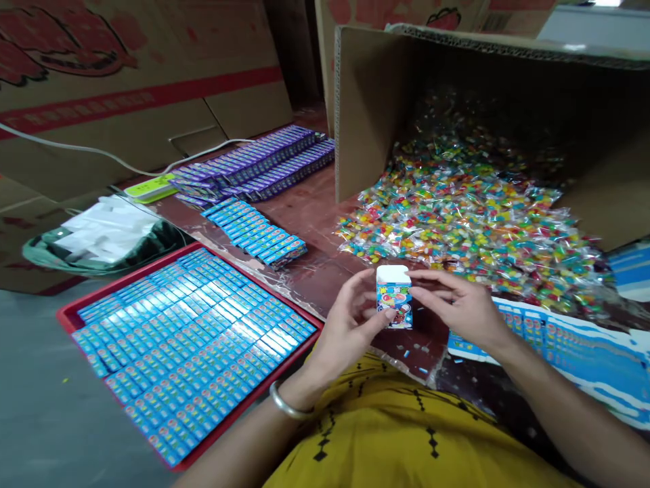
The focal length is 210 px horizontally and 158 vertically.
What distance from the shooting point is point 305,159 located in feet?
2.008

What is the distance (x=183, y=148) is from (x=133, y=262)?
57.2 cm

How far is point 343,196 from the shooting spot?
46.8 cm

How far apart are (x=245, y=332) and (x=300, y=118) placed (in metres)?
1.038

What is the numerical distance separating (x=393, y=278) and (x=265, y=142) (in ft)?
1.887

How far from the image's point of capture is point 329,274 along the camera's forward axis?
42.1cm

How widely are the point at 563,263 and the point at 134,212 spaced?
1377 mm

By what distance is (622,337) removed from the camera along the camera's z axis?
0.259 m

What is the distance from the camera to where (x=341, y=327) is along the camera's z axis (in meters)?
0.249

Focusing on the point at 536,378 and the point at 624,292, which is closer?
the point at 536,378

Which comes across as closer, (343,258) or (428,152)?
(343,258)

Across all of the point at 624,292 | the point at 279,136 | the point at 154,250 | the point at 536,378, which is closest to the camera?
the point at 536,378

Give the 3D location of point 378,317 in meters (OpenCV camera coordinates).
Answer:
(0.070, 0.124, 0.261)

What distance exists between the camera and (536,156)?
0.418m

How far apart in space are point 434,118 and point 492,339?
2.217 feet

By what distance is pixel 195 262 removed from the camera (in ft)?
2.568

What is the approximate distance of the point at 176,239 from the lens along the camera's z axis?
1.021m

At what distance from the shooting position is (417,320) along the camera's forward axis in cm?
33.3

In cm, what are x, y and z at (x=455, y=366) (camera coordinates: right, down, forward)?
(19.9, 24.7, 29.1)

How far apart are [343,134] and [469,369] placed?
515 millimetres

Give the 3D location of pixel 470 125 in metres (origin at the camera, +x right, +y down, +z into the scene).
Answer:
(0.355, -0.382, 0.456)

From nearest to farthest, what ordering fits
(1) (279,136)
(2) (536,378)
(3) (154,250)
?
(2) (536,378)
(1) (279,136)
(3) (154,250)
